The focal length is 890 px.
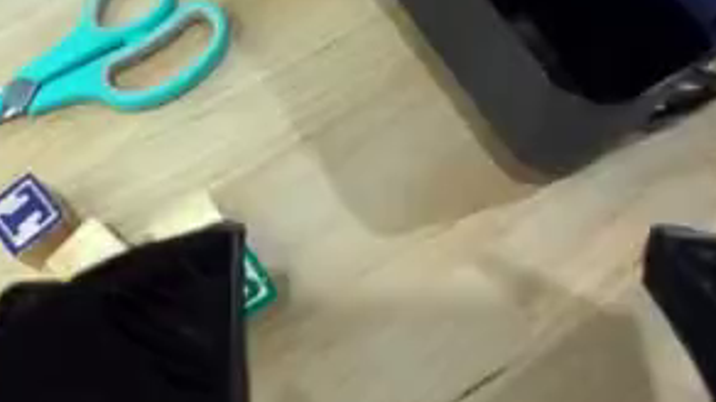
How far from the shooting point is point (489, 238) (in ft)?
1.366

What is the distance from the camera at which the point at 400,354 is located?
0.400m

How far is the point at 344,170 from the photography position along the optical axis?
1.392 ft

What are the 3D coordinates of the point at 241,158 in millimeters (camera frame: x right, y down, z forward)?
(-56, -21, 425)

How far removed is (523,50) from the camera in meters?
0.304

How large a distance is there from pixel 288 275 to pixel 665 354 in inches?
6.53

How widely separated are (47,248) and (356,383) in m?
0.151

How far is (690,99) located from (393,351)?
0.182m

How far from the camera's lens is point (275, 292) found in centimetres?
37.6

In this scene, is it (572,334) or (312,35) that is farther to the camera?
(312,35)

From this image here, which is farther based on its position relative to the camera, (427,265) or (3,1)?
(3,1)

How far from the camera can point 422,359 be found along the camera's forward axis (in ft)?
1.311

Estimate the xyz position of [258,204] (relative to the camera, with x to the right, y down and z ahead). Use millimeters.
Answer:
(-47, 2, 418)

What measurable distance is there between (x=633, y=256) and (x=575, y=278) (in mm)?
28

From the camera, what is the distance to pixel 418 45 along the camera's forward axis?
44.4 cm

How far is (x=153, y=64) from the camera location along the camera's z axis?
437 mm

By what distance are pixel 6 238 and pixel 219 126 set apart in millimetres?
114

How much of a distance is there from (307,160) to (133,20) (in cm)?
11.6

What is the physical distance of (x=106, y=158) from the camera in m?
0.423

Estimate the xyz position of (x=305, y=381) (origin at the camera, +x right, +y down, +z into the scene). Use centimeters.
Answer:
(-2.4, 7.9, 39.5)
